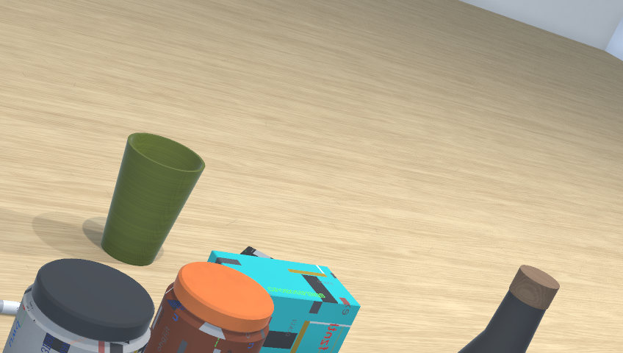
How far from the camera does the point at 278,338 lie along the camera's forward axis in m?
0.931

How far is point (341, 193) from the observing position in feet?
4.799

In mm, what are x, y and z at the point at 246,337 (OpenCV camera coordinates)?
(-48, 120, 785)

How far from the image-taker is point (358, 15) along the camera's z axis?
292.5 cm

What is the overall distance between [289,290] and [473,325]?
37.2 cm

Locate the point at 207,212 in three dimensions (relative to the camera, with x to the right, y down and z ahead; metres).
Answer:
(-0.119, 0.041, 1.208)

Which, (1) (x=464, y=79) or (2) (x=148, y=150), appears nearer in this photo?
(2) (x=148, y=150)

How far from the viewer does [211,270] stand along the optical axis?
32.38 inches

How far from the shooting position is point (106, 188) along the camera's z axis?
3.777 feet

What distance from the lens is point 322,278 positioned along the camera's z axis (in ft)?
3.211

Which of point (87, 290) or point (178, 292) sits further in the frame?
point (178, 292)

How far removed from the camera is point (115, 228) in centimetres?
100.1

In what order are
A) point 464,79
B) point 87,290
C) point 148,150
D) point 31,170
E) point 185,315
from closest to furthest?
point 87,290, point 185,315, point 148,150, point 31,170, point 464,79

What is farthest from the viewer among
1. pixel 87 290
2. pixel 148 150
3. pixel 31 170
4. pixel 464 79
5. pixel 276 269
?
pixel 464 79

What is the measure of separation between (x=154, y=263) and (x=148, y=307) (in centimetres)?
32.2

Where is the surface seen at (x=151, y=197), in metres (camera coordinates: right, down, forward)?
(-0.149, 0.019, 0.979)

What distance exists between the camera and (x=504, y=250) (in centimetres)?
153.2

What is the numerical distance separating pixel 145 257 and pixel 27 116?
32.8 cm

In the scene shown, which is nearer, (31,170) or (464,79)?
(31,170)

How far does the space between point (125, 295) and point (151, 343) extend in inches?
3.66

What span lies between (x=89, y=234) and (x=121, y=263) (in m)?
0.054

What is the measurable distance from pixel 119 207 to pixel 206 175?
1.061 feet

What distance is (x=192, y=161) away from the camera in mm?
1029
